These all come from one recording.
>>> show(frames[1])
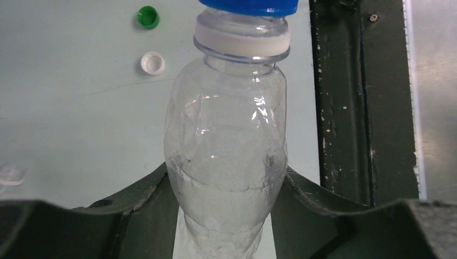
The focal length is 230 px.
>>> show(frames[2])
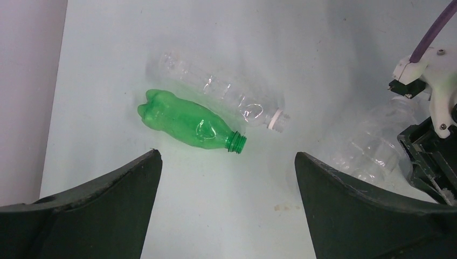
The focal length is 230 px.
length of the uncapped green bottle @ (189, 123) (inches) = 6.0
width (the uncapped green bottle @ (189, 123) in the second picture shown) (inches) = 2.3
